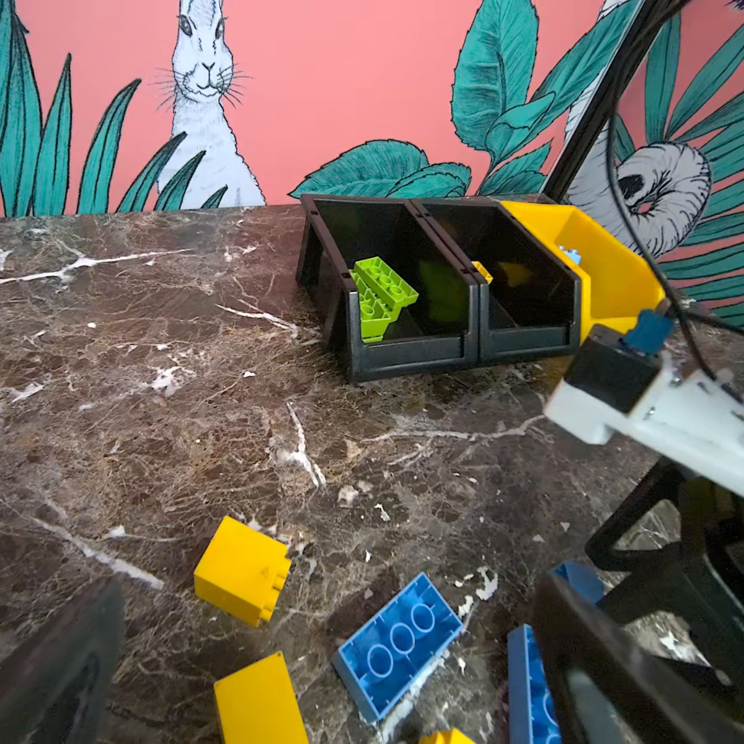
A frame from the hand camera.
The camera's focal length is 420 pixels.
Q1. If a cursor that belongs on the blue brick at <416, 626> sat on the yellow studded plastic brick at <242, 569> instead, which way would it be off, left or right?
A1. Left

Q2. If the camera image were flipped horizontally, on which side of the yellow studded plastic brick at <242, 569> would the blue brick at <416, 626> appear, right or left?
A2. Left

